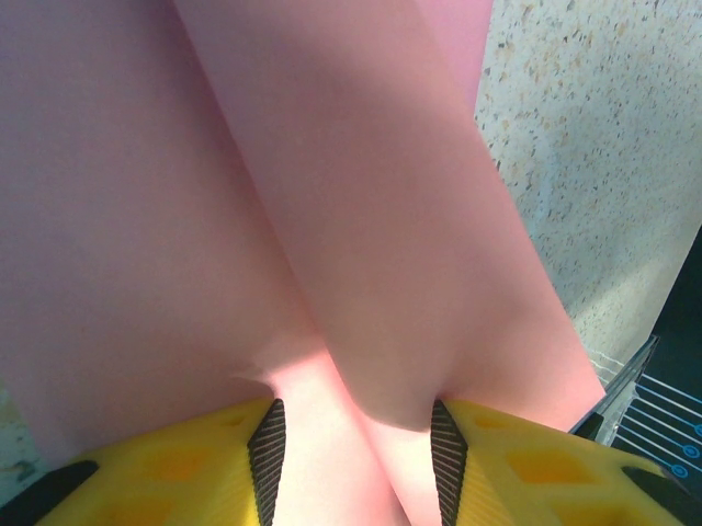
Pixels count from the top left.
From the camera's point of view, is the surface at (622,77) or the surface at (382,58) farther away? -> the surface at (622,77)
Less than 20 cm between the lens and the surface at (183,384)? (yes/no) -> yes
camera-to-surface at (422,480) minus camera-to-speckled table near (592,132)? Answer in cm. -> about -3.7 cm
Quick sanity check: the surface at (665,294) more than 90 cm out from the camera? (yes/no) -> no
